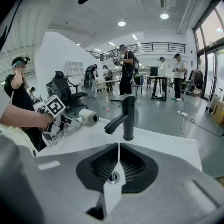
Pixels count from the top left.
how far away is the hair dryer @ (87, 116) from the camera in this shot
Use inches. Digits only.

13.6

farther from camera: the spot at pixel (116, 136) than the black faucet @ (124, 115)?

Yes.

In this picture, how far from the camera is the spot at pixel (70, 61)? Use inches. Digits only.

96.9

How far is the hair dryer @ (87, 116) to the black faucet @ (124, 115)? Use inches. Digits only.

9.1

